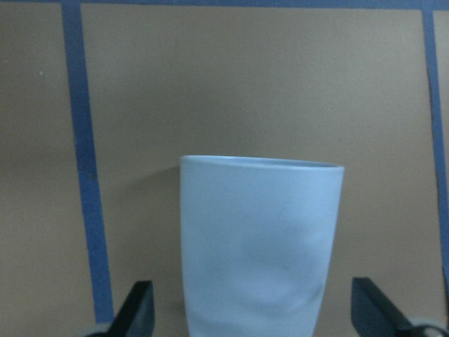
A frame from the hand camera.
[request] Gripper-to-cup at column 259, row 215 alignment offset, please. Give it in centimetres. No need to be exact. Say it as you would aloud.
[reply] Right: one centimetre, up: three centimetres.
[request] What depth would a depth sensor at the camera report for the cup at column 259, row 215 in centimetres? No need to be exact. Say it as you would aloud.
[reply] Seventeen centimetres.
